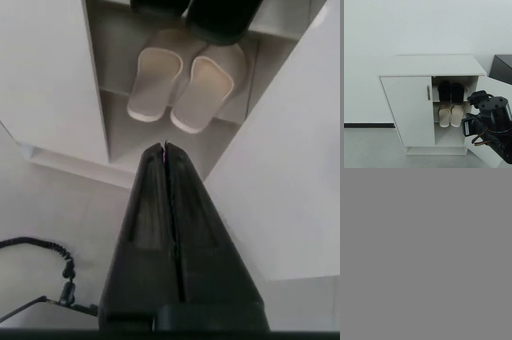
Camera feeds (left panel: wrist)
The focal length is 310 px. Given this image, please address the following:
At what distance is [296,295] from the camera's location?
95.9cm

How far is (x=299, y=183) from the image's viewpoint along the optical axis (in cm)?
54.5

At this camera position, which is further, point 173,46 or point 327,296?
point 327,296

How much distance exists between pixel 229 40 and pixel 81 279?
760mm

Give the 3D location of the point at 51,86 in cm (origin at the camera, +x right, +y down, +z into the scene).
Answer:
(-22.2, -15.6, 55.6)

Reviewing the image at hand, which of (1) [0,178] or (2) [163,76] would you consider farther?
(1) [0,178]

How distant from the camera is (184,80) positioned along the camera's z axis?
0.688m

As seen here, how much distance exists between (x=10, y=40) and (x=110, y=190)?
0.601 m

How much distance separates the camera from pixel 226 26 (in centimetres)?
46.7

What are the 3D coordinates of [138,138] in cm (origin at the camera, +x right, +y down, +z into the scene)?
(-9.7, -9.5, 92.0)

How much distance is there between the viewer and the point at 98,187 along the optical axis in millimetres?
997

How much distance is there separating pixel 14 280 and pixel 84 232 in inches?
9.59

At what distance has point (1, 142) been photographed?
102.7 cm

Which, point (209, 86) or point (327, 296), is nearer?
point (209, 86)

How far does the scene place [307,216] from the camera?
570 millimetres

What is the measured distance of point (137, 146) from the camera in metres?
0.900

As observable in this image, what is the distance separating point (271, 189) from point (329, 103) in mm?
222

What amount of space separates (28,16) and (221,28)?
280 mm

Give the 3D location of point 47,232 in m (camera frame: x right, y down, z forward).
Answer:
(-0.384, 0.193, 0.932)

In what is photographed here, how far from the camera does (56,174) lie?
100.1 cm

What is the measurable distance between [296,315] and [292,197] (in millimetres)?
547
